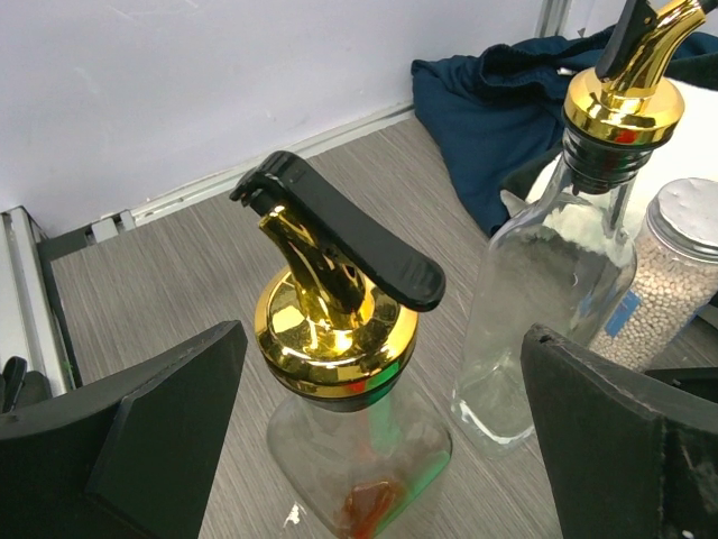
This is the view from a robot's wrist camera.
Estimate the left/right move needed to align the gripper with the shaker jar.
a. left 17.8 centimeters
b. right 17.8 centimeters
b.

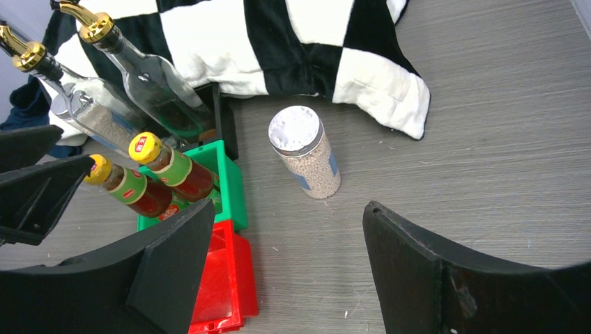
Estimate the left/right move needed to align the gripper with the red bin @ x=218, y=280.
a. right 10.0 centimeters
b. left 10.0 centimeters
b.

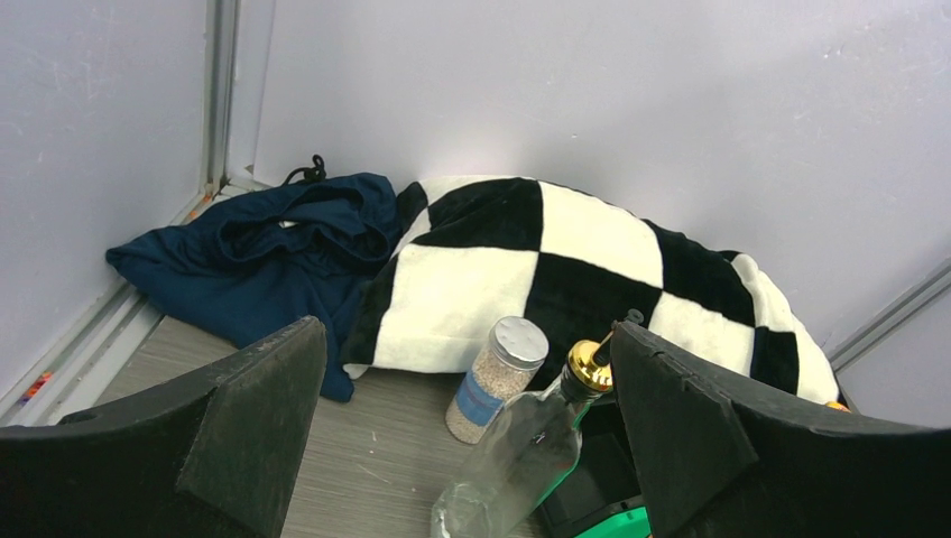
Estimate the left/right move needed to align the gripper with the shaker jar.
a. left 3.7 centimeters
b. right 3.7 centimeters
b.

